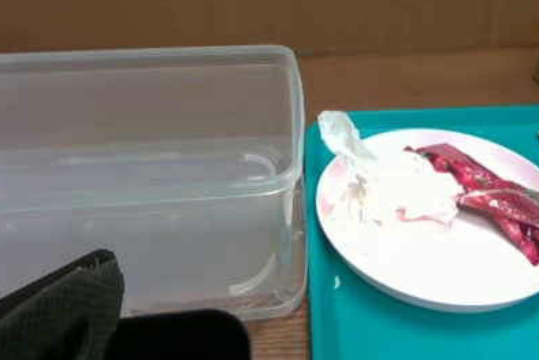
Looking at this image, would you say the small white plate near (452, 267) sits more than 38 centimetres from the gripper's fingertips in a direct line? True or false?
False.

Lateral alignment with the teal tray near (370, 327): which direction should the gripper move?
Right.

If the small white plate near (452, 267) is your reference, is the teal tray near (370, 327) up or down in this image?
Down.

